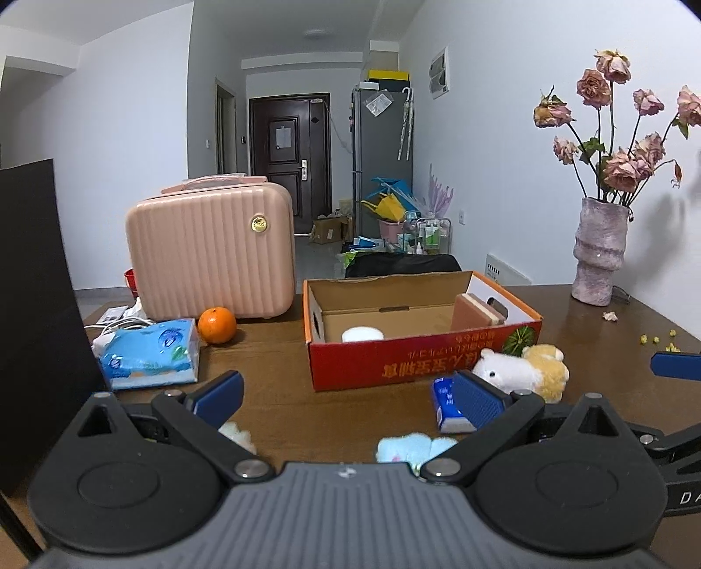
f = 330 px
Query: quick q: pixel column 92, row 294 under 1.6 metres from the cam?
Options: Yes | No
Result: No
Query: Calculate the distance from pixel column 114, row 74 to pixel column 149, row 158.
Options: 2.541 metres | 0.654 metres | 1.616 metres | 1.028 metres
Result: 1.028 metres
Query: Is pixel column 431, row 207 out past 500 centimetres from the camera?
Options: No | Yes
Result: No
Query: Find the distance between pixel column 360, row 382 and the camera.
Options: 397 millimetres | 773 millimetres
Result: 397 millimetres
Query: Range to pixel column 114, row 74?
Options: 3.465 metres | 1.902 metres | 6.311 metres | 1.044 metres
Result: 1.902 metres
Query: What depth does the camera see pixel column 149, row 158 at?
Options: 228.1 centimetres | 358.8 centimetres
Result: 228.1 centimetres
